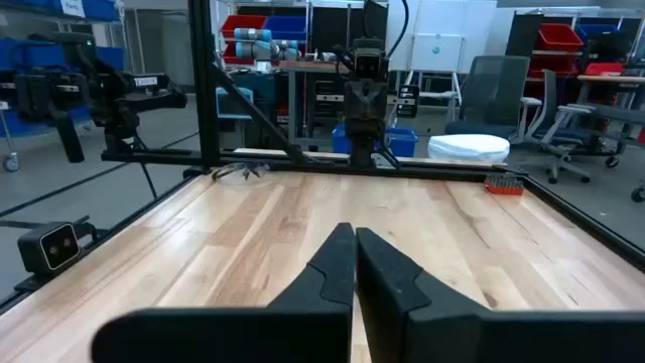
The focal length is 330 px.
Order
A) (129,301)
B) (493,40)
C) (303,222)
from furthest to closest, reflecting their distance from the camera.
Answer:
(493,40) > (303,222) > (129,301)

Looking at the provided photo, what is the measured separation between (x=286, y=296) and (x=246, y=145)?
2.848 meters

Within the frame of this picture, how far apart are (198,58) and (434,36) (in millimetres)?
4631

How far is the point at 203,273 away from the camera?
0.393 m

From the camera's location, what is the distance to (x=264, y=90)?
247.7 cm

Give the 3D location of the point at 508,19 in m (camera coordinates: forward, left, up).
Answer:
(4.405, -2.508, 2.228)

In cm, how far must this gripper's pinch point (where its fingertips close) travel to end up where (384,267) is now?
3.4

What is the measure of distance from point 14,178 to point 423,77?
4.854 meters

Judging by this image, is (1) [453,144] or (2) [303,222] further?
(1) [453,144]

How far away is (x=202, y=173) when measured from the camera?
0.728 meters

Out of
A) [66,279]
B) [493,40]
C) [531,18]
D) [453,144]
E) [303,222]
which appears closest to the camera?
[66,279]

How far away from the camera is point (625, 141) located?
3.039m

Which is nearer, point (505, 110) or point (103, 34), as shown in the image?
point (505, 110)

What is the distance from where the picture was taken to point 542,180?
3069 mm

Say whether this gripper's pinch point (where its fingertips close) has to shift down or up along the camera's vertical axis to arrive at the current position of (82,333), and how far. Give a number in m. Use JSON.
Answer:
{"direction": "down", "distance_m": 0.120}

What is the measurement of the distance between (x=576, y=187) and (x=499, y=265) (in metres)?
3.286

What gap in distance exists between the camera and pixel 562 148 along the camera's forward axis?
312.6cm

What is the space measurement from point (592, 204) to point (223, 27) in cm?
426.2

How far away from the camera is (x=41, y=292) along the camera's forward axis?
0.350 meters

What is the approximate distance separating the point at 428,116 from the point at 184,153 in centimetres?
511.6

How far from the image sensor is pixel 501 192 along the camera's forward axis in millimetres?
675

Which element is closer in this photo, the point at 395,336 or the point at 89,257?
the point at 395,336

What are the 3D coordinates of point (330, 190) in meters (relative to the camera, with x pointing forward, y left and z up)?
(0.663, -0.012, -0.013)

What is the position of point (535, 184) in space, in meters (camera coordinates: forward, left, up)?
(0.690, -0.450, -0.001)

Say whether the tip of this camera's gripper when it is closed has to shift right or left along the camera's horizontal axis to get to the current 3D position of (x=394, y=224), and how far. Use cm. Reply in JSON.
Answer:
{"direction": "right", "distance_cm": 10.4}

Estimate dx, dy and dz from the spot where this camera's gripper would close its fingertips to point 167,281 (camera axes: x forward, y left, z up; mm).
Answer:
(265, 191, -95)

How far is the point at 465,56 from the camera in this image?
457.0 centimetres
